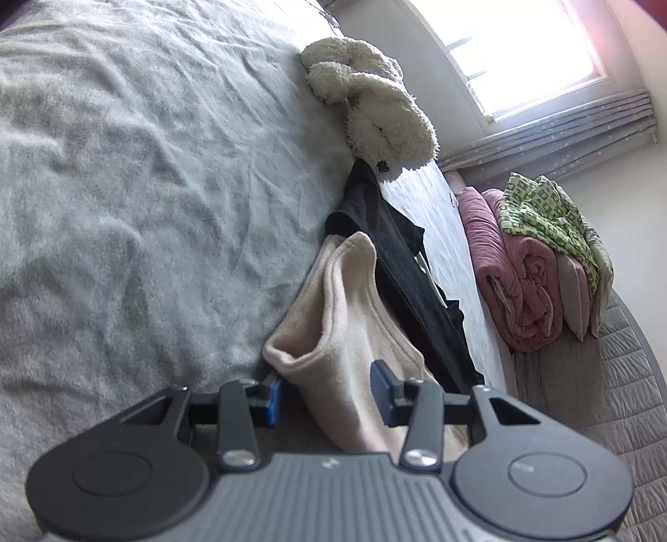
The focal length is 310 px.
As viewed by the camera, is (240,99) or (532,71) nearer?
(240,99)

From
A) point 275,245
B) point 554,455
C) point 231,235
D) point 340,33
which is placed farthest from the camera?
point 340,33

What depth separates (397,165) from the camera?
384 mm

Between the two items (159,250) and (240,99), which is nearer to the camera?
(159,250)

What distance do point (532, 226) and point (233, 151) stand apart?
1.06 meters

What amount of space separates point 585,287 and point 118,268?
4.043ft

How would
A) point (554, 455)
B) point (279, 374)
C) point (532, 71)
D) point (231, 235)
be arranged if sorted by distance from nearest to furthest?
point (554, 455) → point (279, 374) → point (231, 235) → point (532, 71)

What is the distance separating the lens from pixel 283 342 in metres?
0.14

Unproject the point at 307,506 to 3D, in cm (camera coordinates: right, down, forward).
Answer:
(-0.4, 3.8, 4.6)

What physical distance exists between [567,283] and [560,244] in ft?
0.45

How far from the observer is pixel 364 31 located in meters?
1.67

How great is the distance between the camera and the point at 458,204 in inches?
52.16

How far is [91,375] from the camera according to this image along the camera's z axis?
0.08 m

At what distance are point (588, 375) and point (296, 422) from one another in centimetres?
125.7

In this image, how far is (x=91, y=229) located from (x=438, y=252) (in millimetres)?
562

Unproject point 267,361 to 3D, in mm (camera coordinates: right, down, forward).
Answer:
(-29, 31, 139)

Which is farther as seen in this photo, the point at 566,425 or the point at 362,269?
the point at 566,425

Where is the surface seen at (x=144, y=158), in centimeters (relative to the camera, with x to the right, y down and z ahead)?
(-8.6, -6.3, 11.6)

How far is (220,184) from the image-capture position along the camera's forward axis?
0.508 feet

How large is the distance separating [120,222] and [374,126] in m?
0.34

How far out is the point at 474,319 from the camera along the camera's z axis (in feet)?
2.12

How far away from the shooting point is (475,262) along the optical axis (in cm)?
93.5

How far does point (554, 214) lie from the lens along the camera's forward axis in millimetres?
961
